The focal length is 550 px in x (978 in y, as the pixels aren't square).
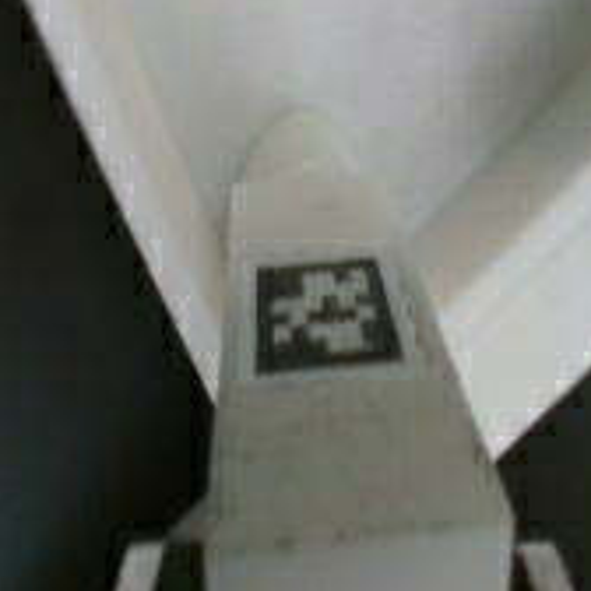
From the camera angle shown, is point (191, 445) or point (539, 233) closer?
point (539, 233)

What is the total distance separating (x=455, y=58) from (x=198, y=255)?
0.224 feet

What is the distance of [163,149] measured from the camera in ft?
0.414

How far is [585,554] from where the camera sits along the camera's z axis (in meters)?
0.180

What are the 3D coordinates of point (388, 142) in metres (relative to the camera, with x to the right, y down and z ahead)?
(0.024, -0.022, 0.141)

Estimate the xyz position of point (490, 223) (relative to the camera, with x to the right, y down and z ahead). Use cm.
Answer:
(4.6, -1.0, 13.0)

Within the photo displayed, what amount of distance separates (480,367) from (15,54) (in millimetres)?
116

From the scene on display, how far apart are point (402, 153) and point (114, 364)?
8.4cm

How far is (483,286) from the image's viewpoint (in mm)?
123

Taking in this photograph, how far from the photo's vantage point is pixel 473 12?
0.134 metres

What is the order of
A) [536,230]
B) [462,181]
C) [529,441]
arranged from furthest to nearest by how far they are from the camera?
[529,441] → [462,181] → [536,230]

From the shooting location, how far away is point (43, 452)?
0.158 metres

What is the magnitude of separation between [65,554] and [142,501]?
0.082ft

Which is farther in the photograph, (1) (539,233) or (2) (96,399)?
(2) (96,399)

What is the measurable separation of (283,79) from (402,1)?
31mm

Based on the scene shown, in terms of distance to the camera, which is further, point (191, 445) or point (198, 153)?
point (191, 445)

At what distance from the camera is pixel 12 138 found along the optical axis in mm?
137

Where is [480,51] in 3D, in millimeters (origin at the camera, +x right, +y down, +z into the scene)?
(46, -34, 137)

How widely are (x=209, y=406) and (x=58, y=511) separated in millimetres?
47

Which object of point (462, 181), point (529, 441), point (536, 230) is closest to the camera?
point (536, 230)

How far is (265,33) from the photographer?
132 mm

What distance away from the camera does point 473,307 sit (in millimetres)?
124

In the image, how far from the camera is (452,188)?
0.474 feet
